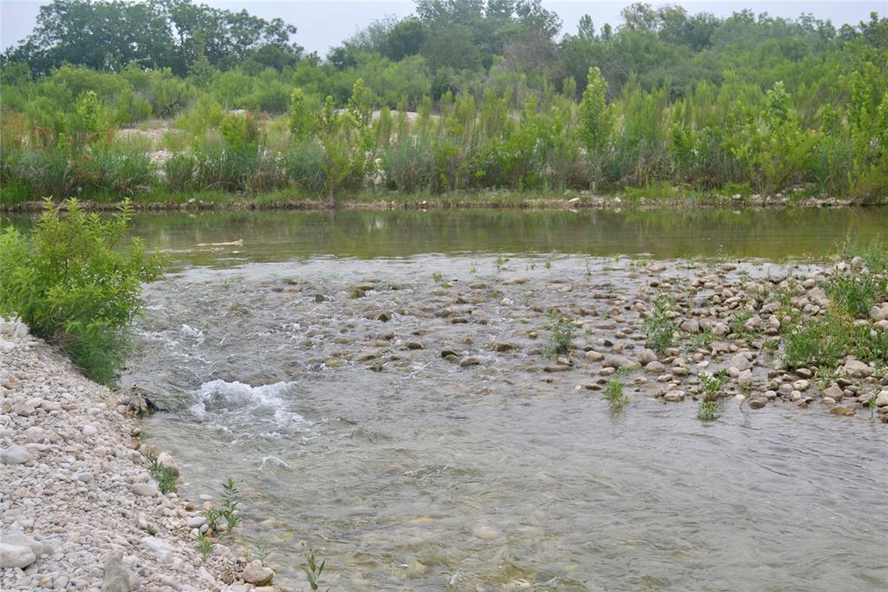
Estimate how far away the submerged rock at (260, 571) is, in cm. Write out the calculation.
Endpoints: (241, 573), (274, 573)
True span ≈ 16.5 cm
Apparent span = 274 - 241 = 33 px
Focal length ≈ 880 px
Distance from the camera = focal length * true span / apparent span = 880 * 16.5 / 33 = 440.0 cm
